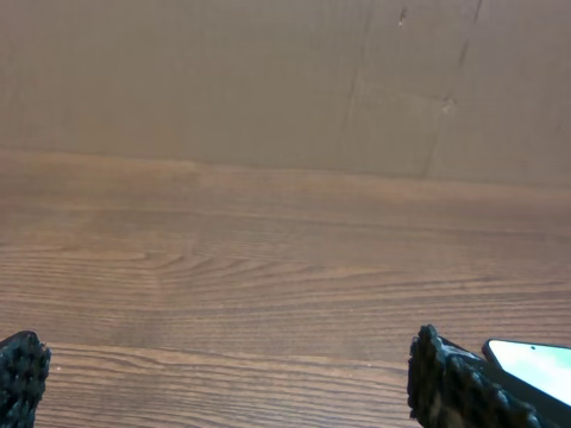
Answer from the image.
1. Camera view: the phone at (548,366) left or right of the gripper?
Right
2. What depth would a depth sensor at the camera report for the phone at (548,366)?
~296 mm
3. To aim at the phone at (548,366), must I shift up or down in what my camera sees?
Down
